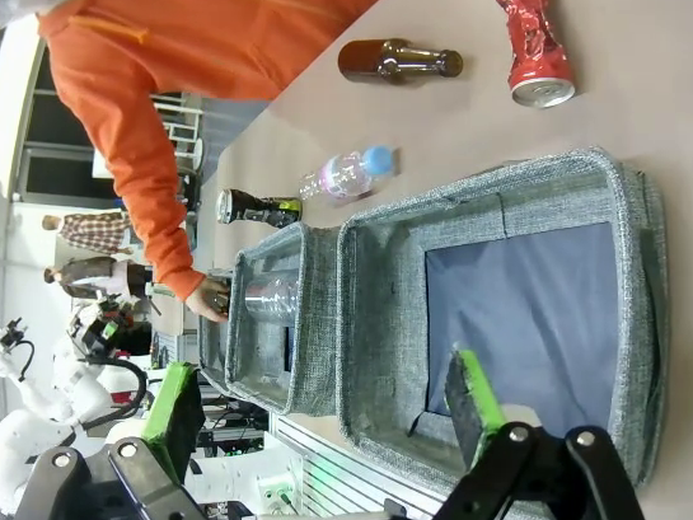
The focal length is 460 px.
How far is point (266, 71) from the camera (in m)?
0.841
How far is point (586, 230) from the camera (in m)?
0.289
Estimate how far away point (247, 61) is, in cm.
82.0
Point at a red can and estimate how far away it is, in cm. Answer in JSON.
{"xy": [529, 34], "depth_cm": 29.9}
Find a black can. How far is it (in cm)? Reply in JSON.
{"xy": [258, 207], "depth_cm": 71.7}
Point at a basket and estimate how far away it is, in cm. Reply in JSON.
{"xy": [488, 191], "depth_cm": 30.8}
